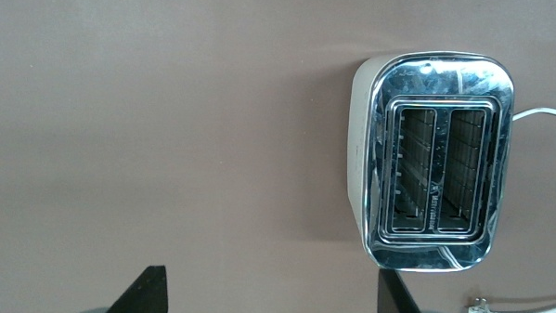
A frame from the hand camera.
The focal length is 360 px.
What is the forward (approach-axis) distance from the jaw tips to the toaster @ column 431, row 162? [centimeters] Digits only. 22.2
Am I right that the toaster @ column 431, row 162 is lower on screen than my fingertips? no
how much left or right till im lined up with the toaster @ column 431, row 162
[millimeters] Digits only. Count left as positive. -154
